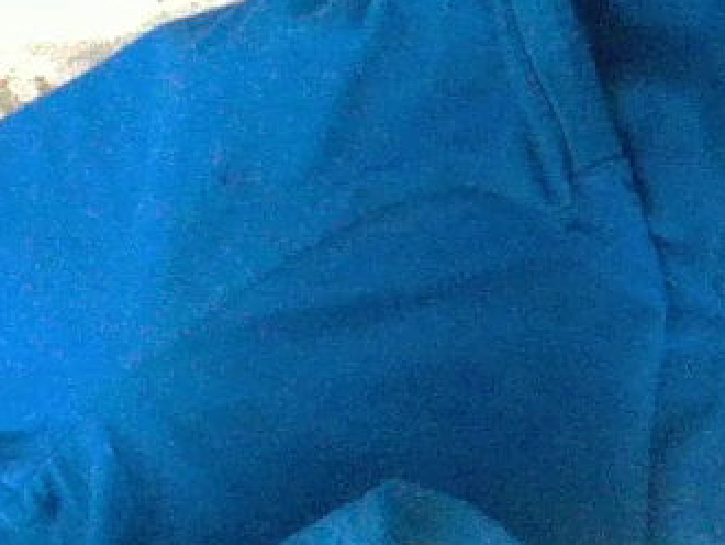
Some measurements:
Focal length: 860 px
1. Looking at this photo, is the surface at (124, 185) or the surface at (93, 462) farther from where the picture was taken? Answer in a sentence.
That's the surface at (93, 462).
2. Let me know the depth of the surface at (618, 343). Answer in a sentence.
It's 18.3 cm away.
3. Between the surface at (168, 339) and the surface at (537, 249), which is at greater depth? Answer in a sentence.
That's the surface at (168, 339).
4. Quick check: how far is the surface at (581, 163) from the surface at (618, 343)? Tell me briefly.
Looks like 4.2 cm.
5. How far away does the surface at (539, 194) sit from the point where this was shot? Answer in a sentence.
The surface at (539, 194) sits about 17.8 cm away.
